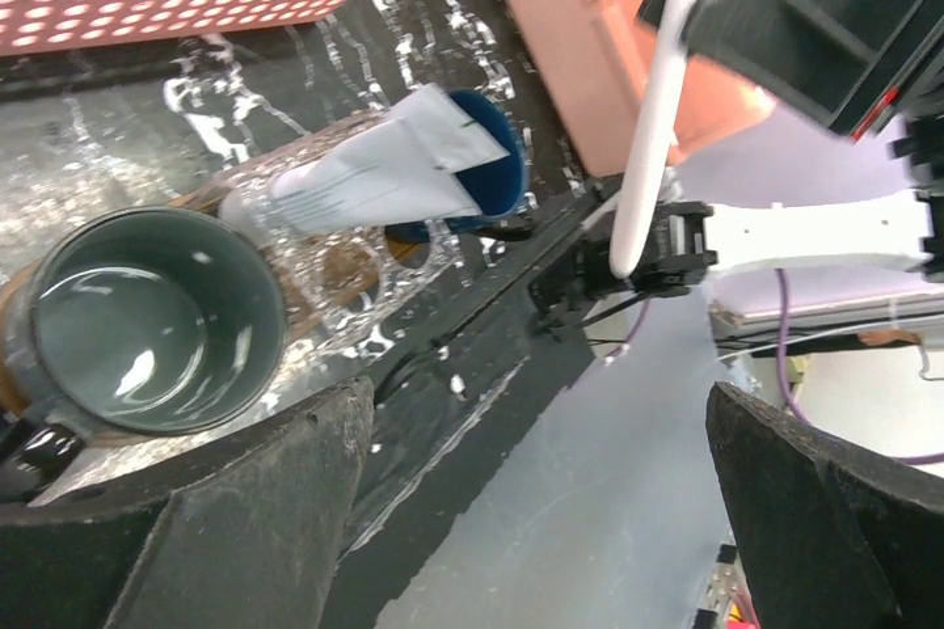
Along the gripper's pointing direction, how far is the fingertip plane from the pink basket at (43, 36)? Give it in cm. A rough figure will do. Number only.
20
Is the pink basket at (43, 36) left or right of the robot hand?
left
